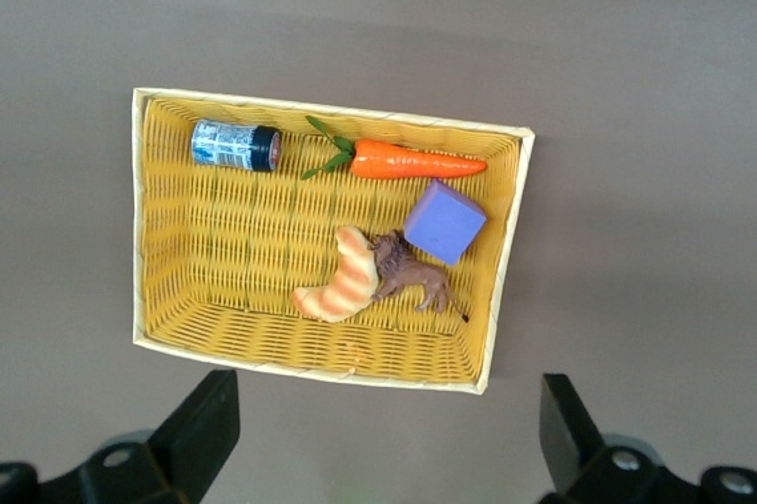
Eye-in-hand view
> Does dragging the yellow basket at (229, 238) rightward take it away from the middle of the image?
No
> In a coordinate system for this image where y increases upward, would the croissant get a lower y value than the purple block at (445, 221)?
Yes
